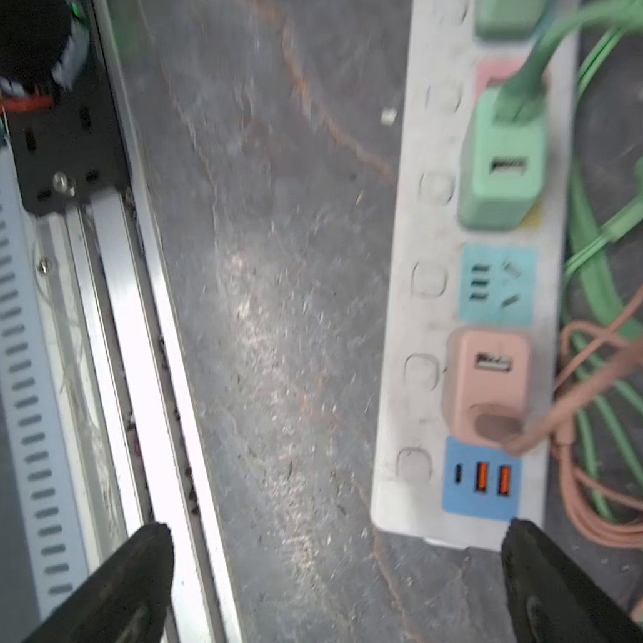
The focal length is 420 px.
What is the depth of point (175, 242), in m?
0.260
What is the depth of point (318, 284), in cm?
24.4
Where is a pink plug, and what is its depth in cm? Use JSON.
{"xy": [486, 377], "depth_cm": 17.4}
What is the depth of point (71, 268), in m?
0.269
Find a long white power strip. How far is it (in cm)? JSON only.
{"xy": [403, 357], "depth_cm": 20.5}
